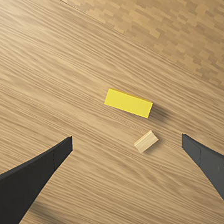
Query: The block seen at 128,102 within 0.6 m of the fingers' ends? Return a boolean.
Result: true
